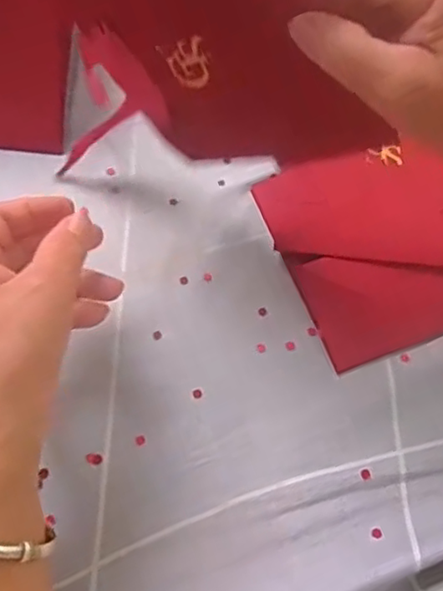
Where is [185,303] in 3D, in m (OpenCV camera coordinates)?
(-0.021, 0.004, 0.381)

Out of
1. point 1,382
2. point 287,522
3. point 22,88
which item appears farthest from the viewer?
point 22,88

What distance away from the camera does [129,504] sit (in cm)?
33.3

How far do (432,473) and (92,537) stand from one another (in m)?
0.18

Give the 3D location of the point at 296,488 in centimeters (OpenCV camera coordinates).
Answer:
(4.1, 10.1, 33.1)

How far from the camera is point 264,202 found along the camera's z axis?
404mm

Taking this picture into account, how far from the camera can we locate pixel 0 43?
0.40 metres

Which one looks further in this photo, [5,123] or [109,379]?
[5,123]

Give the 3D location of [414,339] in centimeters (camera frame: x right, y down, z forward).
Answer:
(11.8, 2.7, 36.6)

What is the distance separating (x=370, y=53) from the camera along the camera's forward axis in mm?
229

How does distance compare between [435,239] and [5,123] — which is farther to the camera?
[5,123]

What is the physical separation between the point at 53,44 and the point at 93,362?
8.11 inches

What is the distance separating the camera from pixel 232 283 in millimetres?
385

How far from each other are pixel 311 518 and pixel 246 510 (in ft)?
0.11

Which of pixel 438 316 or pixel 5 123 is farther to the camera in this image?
pixel 5 123

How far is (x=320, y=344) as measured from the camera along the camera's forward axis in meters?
0.37

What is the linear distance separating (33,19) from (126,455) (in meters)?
0.27

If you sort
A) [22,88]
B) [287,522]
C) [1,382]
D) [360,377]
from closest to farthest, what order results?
[1,382]
[287,522]
[360,377]
[22,88]

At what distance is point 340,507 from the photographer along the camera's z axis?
1.083 feet

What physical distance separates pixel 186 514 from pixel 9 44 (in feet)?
1.02

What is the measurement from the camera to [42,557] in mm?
271

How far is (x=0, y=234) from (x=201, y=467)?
0.16m

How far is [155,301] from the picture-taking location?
38.0 cm
